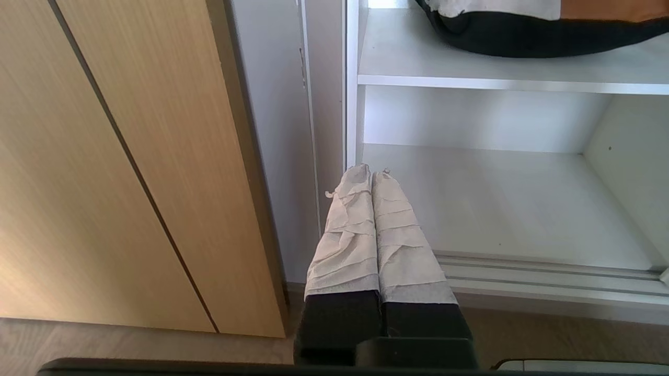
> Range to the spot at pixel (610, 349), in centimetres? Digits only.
74.3
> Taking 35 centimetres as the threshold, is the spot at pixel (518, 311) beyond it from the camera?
Yep
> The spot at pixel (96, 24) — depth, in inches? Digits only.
13.7
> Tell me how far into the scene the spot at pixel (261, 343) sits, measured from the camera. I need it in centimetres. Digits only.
76.9
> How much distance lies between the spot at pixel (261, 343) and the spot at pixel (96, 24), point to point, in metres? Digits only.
0.666
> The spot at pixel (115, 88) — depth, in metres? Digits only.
0.392
